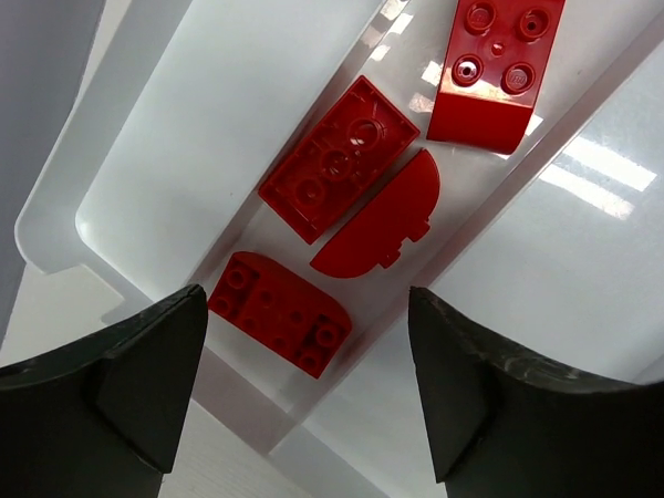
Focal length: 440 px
Q1. Estimate the real-world distance between the point at (542, 50) and the point at (609, 144). Answer in a sentence.
A1. The actual distance between the point at (542, 50) and the point at (609, 144) is close to 6.0 cm.

Q2. From this vantage point, how far off is the point at (364, 302)? Answer in a sentence.
A2. In camera coordinates, the point at (364, 302) has a depth of 20.9 cm.

Q3. For this image, determine the depth of the point at (542, 50). Answer in a sentence.
A3. Along the camera's viewing axis, the point at (542, 50) is 13.7 cm out.

Q4. Give me the depth of the point at (609, 144). Answer in a sentence.
A4. From the viewpoint of this photo, the point at (609, 144) is 17.3 cm away.

Q5. Can you tell if the point at (216, 490) is closer to the camera than the point at (94, 41)?
A5. no

